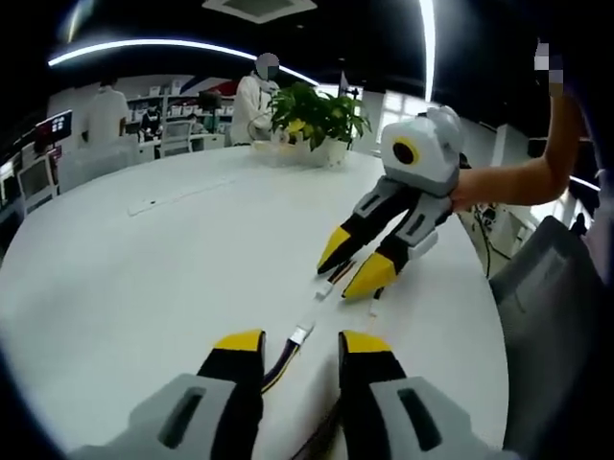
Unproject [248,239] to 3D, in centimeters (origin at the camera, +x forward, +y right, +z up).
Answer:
(24.7, -7.1, -0.1)

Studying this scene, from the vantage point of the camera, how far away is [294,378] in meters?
0.110

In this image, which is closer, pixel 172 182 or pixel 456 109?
pixel 172 182

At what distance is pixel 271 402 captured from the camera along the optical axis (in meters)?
0.092

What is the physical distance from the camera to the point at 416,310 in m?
0.174

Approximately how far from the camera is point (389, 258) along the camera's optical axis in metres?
0.157

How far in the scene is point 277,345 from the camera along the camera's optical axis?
13.1cm

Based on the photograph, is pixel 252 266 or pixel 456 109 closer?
pixel 252 266

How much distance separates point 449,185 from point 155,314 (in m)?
0.282

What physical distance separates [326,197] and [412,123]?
0.286 m

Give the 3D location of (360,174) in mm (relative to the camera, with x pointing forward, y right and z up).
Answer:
(725, 208, 240)

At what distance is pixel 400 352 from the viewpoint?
131mm

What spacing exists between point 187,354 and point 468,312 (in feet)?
0.926

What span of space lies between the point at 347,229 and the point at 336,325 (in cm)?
9.1

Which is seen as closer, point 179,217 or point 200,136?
point 179,217

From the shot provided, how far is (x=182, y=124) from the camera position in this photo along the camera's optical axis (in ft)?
7.247

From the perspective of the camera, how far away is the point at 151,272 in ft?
0.539

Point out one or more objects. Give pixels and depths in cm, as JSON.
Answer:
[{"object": "potted plant", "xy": [312, 115], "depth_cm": 57.9}, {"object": "white table", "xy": [144, 278], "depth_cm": 15.5}, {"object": "small white connector", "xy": [301, 334], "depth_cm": 13.9}]
